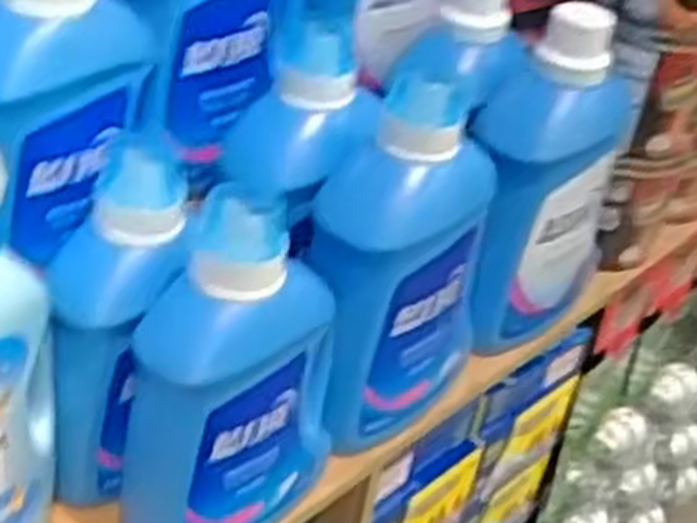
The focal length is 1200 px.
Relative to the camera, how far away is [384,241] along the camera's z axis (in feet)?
2.852

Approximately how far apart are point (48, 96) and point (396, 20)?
44.9 centimetres

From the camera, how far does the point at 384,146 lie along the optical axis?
0.888 metres

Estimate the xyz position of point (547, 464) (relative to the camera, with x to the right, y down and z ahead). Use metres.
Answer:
(0.218, 0.226, 1.339)

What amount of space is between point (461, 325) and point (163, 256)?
12.59 inches

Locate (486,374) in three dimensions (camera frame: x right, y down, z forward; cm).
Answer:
(12.4, 10.4, 110.3)

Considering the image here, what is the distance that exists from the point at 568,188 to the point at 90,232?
0.437 meters

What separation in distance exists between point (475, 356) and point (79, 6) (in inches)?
19.12

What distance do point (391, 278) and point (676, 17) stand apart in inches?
17.14

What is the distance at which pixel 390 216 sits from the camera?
878mm

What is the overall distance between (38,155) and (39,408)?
0.555 ft

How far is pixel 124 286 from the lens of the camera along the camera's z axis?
0.804 m

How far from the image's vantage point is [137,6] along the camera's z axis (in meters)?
0.871

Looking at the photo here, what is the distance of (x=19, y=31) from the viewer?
749mm

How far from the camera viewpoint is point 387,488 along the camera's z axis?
3.452 ft

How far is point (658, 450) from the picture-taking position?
60.09 inches

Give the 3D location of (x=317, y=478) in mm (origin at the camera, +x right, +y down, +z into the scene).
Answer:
(-24, 167, 912)

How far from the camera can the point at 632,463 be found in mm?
1467
